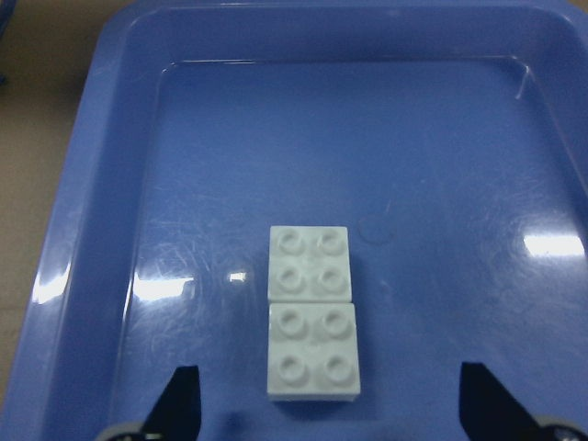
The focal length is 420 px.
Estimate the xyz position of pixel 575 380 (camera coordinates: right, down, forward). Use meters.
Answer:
(0.109, 0.064, 0.166)

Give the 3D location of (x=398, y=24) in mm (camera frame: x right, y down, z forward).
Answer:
(56, -110, 242)

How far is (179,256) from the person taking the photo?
0.622 ft

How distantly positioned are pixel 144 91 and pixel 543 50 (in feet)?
0.744

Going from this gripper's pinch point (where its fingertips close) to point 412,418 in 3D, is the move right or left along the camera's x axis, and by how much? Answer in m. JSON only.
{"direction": "right", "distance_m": 0.032}

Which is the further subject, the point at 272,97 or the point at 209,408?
the point at 272,97

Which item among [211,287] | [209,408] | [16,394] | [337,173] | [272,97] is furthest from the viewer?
[272,97]

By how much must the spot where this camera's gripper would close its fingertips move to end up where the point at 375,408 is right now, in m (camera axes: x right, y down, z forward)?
(0.018, 0.012, 0.001)

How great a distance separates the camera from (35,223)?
0.198m

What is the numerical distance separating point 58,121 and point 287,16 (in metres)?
0.138

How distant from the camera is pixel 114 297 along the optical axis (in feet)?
0.571

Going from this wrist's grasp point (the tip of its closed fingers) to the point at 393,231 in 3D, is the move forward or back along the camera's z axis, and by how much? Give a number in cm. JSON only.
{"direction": "forward", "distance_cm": 3.8}

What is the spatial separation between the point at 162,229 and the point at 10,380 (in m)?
0.083

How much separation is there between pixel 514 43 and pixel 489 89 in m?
0.036

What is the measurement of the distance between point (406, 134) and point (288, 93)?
7.0 cm

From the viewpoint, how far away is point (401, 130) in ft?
0.749

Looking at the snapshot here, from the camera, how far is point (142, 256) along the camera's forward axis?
0.621ft

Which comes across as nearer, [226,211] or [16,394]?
[16,394]

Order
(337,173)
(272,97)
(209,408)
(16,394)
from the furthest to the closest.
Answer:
(272,97)
(337,173)
(209,408)
(16,394)

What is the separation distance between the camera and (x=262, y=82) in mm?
245

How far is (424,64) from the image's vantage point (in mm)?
254

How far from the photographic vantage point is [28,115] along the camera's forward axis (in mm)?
231

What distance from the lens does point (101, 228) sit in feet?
0.567

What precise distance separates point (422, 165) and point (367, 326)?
0.089 meters

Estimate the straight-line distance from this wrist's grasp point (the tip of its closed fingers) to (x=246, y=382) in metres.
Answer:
0.032

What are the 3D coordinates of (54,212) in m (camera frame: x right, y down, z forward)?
(-0.095, -0.002, 0.164)

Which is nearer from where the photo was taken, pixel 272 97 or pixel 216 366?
pixel 216 366
